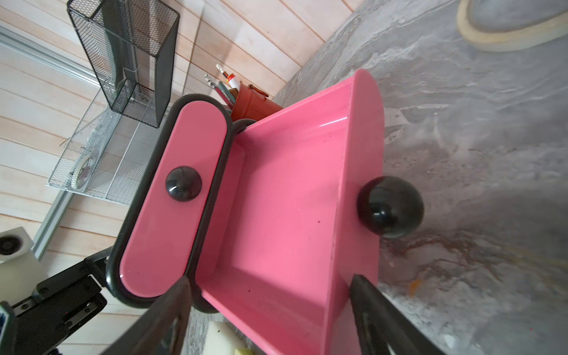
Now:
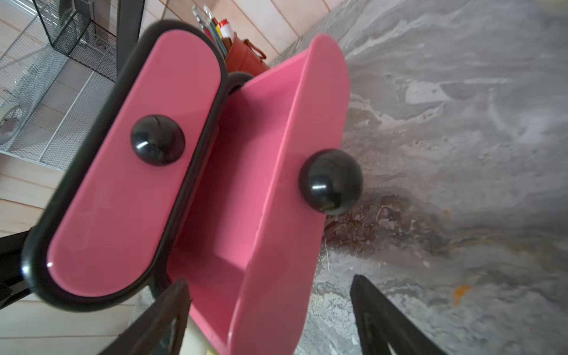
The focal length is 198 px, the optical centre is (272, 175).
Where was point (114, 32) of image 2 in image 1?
[152, 88]
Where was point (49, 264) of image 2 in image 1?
[121, 275]
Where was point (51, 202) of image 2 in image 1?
[119, 233]
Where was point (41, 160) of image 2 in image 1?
[106, 197]
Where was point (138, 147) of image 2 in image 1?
[170, 191]
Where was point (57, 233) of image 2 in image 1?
[125, 251]
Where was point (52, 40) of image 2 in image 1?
[111, 104]
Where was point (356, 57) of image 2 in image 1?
hidden
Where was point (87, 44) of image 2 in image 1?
[135, 100]
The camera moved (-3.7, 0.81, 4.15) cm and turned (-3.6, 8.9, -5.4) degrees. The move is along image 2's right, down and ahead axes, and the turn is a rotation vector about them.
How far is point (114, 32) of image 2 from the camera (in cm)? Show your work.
Same point in image 1: (152, 88)
Lens distortion: small, but non-square pixels can throw off triangulation
Estimated depth ~ 55.6 cm
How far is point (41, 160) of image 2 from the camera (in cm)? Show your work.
Same point in image 1: (106, 197)
Lens distortion: small
Corrected for the turn = (106, 197) rotated by (3.6, -8.9, 5.4) degrees = (45, 167)
Parallax in y = 167 - 160 = 7 px, too small to triangulate
Estimated depth ~ 45.0 cm
